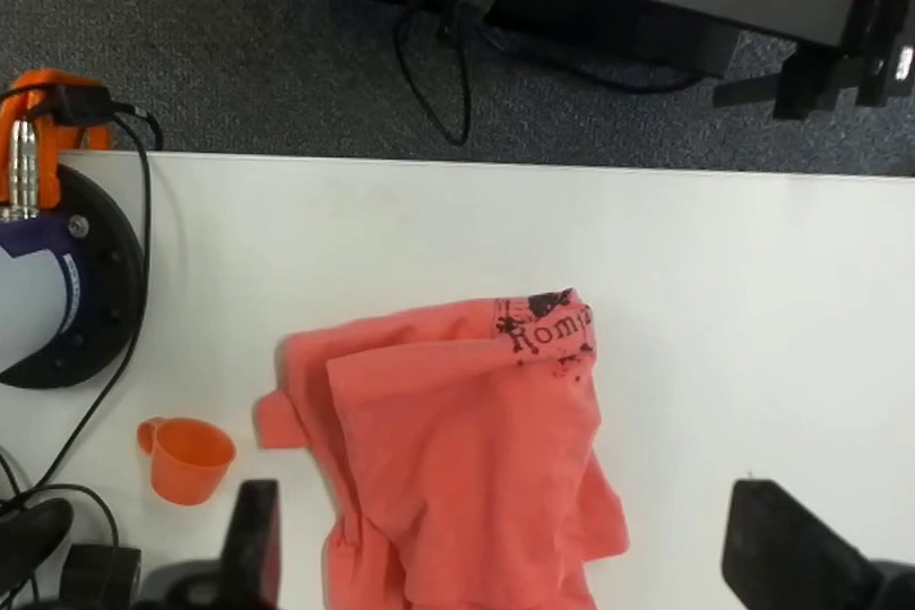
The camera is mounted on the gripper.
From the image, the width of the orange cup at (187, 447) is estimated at 5.7 cm.
